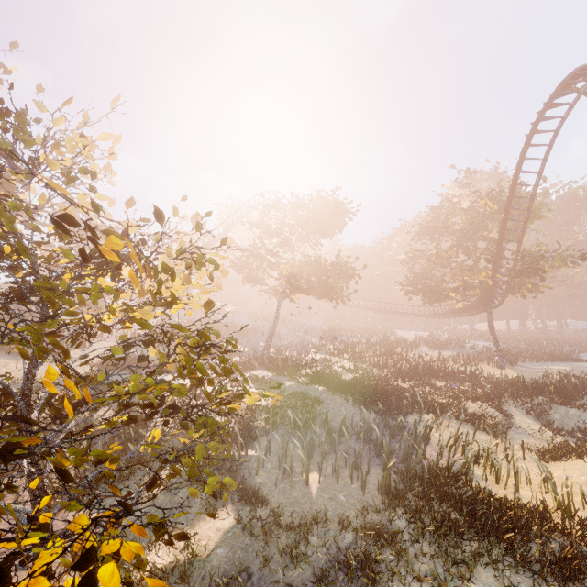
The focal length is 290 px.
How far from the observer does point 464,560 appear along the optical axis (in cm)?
591

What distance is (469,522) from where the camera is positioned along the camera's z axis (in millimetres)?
7102

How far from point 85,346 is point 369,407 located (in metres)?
20.5

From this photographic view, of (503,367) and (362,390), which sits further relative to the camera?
(503,367)

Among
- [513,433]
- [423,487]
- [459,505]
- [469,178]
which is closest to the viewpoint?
[459,505]

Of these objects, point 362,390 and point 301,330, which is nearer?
point 362,390

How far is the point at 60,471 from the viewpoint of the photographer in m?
2.00

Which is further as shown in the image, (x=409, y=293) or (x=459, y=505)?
(x=409, y=293)

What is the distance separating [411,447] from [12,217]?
13.1m

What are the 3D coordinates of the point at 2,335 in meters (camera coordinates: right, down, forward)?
(-1.94, 0.28, 1.96)

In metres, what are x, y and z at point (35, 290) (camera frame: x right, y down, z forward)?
(-4.03, -0.05, 4.58)

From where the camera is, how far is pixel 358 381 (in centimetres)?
2111

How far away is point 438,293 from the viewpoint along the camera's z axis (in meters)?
31.8

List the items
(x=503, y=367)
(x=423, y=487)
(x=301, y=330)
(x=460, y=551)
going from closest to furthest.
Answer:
(x=460, y=551), (x=423, y=487), (x=503, y=367), (x=301, y=330)

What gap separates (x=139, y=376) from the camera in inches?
122

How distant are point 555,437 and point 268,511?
15.8m

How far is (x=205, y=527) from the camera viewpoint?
6.81 metres

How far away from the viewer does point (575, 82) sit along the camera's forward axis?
1980 cm

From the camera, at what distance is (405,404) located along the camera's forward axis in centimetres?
1625

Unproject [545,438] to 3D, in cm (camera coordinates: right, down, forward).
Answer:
(1282, 740, 1495)

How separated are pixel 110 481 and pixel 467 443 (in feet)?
43.1

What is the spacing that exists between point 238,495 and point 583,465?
44.9 ft

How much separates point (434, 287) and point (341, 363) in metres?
13.6
